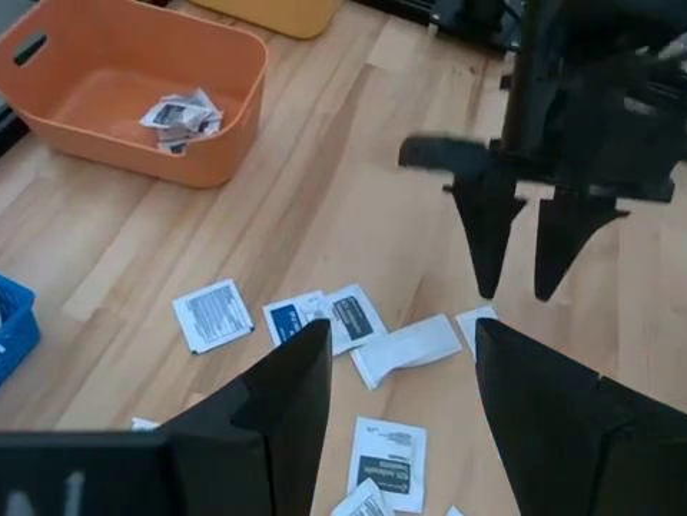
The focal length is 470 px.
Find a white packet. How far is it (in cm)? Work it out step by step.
Pixel: (422, 343)
Edges: (397, 331), (412, 365)
Span in the image = sqrt((412 - 397)^2 + (365 - 331)^2) = 37 px
Physical span ≈ 2.9 cm
Distance = focal length * physical span / span in the image = 470 * 2.9 / 37 = 36.8 cm
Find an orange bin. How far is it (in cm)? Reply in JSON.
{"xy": [89, 59], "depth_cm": 44.7}
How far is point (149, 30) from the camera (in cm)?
43.4
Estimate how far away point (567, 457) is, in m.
0.07
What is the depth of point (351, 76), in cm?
53.6
